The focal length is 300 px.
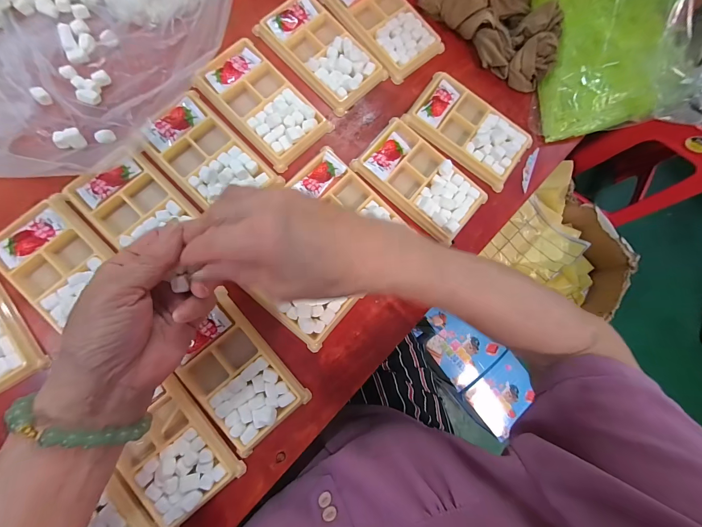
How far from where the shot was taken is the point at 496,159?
13.25 inches

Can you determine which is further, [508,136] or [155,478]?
[508,136]

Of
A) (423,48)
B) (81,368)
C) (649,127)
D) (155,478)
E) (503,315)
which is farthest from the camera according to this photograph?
(649,127)

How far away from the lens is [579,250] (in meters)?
0.85

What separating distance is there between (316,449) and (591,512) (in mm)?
261

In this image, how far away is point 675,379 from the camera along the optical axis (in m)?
1.29

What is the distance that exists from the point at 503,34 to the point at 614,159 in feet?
4.02

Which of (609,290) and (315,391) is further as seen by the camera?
(609,290)

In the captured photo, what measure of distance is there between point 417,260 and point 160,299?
0.18 metres

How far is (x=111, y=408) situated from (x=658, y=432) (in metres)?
0.33

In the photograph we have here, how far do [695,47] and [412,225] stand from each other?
2.296ft

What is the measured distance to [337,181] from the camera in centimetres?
31.2

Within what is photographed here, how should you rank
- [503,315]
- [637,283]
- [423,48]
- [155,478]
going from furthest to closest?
[637,283] > [423,48] > [155,478] > [503,315]

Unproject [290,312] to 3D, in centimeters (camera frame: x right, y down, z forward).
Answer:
(-5.9, 4.8, 29.1)

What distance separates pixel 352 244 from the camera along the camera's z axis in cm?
17.7

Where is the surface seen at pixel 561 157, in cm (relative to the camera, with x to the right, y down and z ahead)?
(24.7, -12.5, 35.4)

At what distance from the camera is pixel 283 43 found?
0.33m

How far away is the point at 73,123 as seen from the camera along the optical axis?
0.965ft

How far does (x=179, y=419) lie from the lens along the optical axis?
0.914 ft

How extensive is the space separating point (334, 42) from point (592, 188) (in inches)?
55.39

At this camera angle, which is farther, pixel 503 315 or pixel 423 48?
pixel 423 48

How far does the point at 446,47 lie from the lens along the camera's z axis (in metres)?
0.36

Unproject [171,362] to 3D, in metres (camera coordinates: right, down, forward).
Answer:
(-0.125, 0.069, 0.210)
